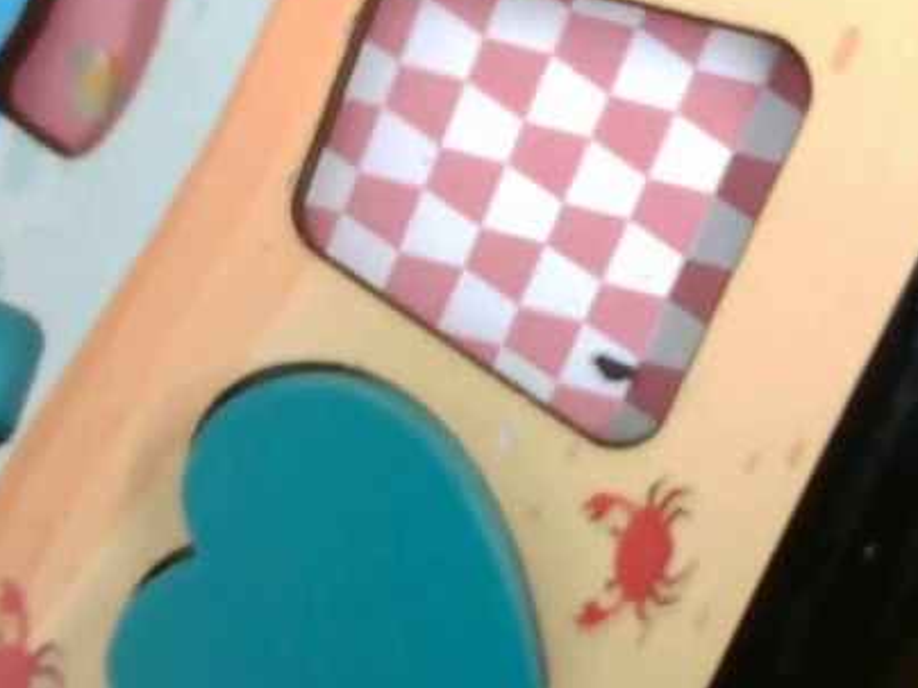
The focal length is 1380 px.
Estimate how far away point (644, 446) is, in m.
0.109
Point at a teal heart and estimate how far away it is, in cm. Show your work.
Location: (337, 645)
Endpoints: (110, 655), (503, 524)
Span in pixels = √((503 - 110)² + (655 - 524)²) = 414 px
True span ≈ 3.4 cm
Depth = focal length · true span / span in pixels = 1380 · 3.4 / 414 = 11.3 cm
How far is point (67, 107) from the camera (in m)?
0.109
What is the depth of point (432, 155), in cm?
10.8
